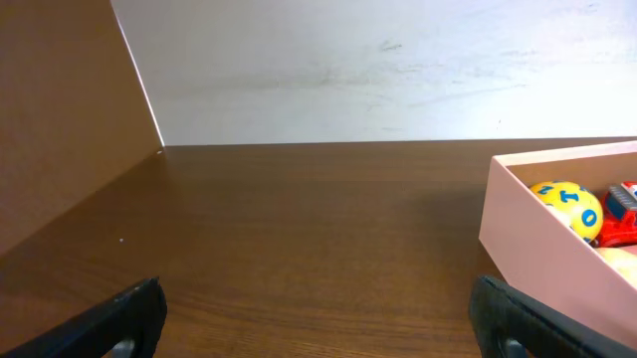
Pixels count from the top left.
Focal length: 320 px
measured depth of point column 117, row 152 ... 624 millimetres
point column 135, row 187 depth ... 582 millimetres
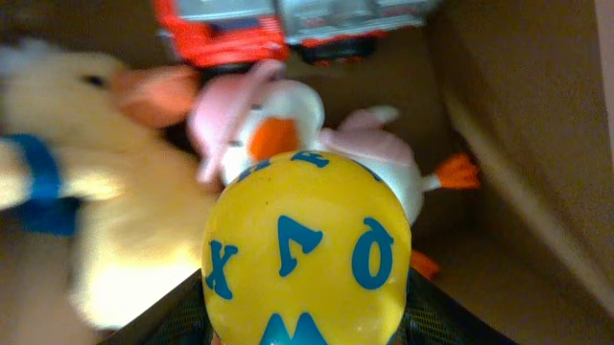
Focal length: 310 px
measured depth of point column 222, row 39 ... 107 millimetres
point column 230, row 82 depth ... 114 millimetres
